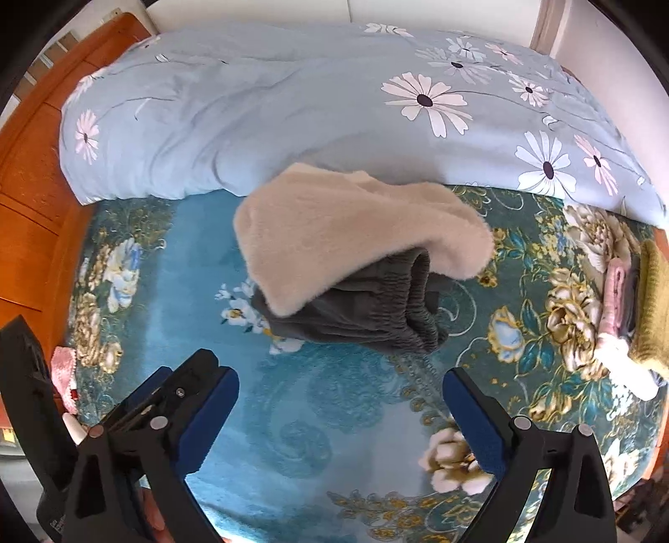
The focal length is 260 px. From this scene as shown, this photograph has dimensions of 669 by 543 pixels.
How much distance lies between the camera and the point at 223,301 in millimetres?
374

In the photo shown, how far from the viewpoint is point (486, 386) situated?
0.29 m

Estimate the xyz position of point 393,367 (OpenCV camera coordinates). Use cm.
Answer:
(7.7, 10.6, 32.3)

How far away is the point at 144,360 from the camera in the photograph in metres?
0.35

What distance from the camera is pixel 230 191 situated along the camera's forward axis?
0.42 meters

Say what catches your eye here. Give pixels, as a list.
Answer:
- pale blue daisy quilt (293, 105)
- folded grey trousers (368, 309)

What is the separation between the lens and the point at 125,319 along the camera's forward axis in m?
0.38

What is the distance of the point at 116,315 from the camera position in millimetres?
386

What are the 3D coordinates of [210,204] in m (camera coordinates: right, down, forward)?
(-0.231, -0.152, 0.419)

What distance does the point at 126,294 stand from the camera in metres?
0.39

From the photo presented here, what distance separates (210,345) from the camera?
0.36m
